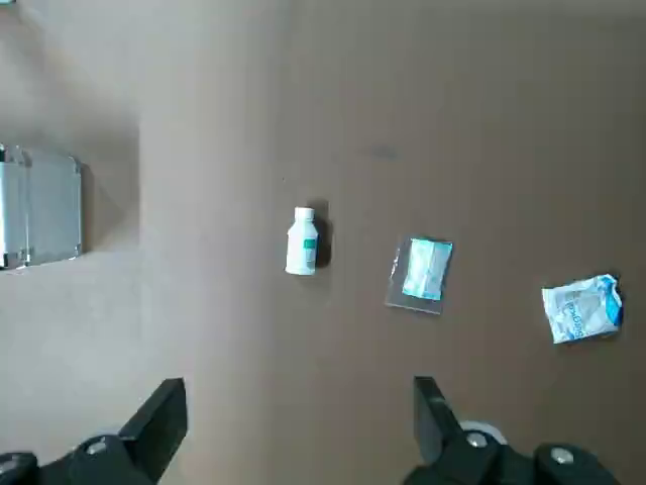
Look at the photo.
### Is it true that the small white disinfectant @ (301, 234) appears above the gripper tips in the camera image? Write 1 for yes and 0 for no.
1

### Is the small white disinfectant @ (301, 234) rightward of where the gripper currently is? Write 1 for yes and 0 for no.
0

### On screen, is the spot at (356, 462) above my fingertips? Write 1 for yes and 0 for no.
0

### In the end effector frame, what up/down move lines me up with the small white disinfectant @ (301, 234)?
1.8 cm up

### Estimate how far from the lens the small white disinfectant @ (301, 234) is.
58.5 cm

